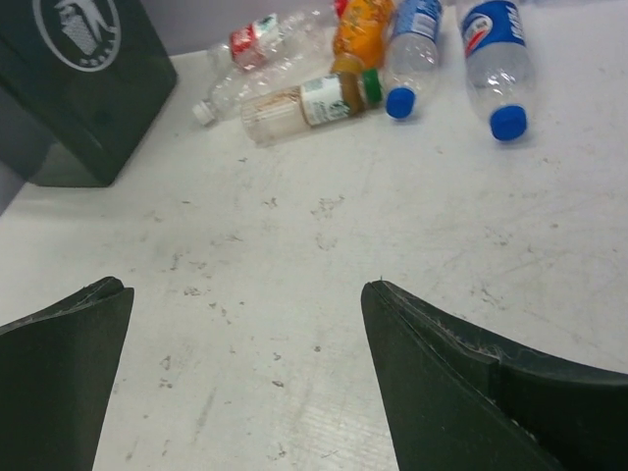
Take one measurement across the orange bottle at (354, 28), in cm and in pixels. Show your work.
Physical size ≈ 5.8 cm
Opposite edges: (339, 25), (384, 35)
Apparent size = sqrt((384 - 339)^2 + (35 - 25)^2) = 46 px
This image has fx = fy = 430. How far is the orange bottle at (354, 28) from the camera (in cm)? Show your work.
Distance from the camera = focal length * physical size / apparent size = 430 * 5.8 / 46 = 54.2 cm
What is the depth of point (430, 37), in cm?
48.3
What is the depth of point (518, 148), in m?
0.402
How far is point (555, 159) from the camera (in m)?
0.380
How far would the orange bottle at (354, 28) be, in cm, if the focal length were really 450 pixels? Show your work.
Distance from the camera = focal length * physical size / apparent size = 450 * 5.8 / 46 = 56.7 cm
